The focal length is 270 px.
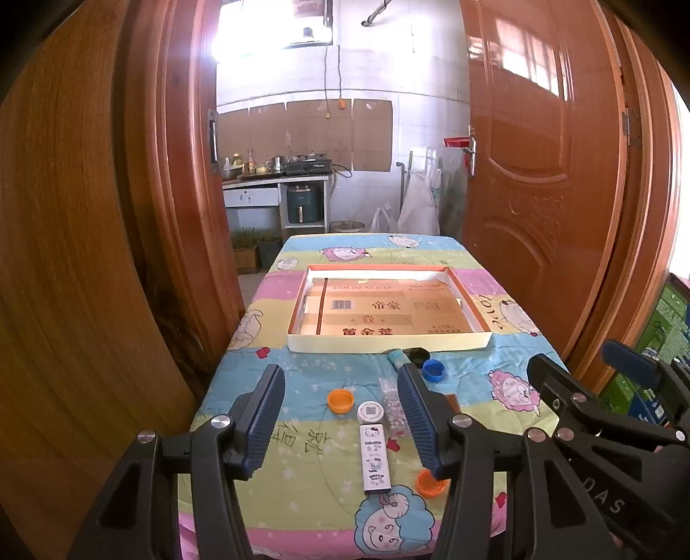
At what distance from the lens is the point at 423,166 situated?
6.677 ft

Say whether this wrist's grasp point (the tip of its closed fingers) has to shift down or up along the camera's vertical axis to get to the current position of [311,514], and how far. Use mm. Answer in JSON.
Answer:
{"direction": "down", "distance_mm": 158}

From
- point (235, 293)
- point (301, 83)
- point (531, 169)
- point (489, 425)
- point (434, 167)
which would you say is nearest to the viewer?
point (489, 425)

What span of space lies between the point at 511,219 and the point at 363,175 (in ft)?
5.118

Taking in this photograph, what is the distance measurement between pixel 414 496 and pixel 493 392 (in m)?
0.173

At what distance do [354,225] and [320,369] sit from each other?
1.939 metres

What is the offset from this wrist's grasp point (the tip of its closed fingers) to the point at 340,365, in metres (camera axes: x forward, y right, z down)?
(0.218, -0.003, 0.052)

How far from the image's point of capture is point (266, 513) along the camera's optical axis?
0.178 m

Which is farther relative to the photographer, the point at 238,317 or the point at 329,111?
the point at 329,111

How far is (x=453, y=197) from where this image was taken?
164.9 centimetres

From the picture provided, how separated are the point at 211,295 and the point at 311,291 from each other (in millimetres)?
205

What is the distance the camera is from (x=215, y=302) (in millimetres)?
365

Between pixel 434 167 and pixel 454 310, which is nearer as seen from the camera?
pixel 454 310

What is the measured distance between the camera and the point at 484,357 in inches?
13.37

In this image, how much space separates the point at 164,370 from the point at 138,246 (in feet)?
0.497

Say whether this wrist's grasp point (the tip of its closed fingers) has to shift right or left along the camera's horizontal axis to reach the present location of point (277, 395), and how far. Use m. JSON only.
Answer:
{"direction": "left", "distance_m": 0.028}

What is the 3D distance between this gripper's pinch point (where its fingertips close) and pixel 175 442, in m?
0.086

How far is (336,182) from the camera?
6.769ft

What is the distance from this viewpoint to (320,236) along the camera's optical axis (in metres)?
0.810

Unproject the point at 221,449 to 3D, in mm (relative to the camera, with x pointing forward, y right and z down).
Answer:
(66, -37, 45)

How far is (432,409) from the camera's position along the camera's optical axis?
8.4cm

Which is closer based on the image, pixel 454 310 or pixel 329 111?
pixel 454 310

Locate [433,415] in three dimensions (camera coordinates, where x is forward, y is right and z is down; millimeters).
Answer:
(80, 31, 39)

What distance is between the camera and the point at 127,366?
180 millimetres

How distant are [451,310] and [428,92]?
225.3 centimetres

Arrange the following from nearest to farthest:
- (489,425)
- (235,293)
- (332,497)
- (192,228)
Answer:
(332,497) → (489,425) → (192,228) → (235,293)

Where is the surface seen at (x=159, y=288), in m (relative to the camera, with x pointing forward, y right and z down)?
(0.280, -0.234, -0.016)
